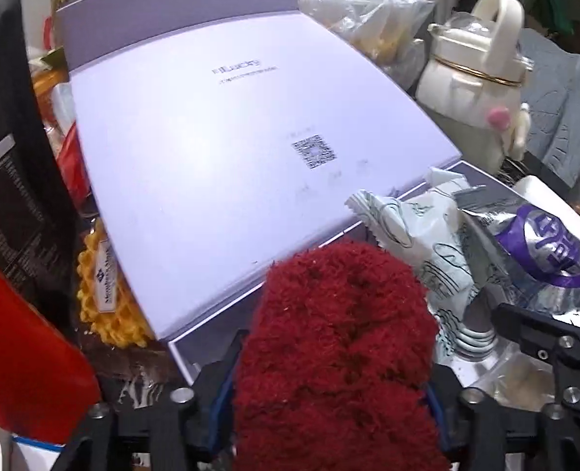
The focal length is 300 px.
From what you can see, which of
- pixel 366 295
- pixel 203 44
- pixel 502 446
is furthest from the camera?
pixel 203 44

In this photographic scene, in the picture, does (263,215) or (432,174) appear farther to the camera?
(432,174)

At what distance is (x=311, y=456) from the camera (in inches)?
2.27

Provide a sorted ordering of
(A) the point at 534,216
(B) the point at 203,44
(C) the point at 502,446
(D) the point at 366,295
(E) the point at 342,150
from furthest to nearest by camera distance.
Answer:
(B) the point at 203,44 > (E) the point at 342,150 > (A) the point at 534,216 > (D) the point at 366,295 > (C) the point at 502,446

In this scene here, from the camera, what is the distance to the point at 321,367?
0.072m

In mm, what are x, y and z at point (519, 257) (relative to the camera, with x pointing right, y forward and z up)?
(106, 109, -8)

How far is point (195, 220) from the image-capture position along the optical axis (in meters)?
0.129

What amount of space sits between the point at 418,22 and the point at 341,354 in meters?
0.348

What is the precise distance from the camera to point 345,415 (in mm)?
64

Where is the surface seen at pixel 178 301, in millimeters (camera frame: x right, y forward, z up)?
(-46, 114, -26)

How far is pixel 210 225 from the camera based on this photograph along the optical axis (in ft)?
0.425

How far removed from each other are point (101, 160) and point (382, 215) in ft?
0.473

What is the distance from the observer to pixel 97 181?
12.7cm

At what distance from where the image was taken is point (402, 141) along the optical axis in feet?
0.584

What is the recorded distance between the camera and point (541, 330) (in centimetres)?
8.8

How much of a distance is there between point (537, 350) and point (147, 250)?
0.172 m

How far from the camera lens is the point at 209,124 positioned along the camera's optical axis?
15.3 centimetres

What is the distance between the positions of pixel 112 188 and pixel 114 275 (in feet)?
0.162

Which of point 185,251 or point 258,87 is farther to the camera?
point 258,87

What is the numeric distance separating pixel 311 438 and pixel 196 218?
0.101 m

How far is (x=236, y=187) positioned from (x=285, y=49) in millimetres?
134

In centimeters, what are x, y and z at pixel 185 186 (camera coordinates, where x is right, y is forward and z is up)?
(-5.0, 13.5, 2.3)

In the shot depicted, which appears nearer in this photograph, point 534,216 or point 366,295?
point 366,295
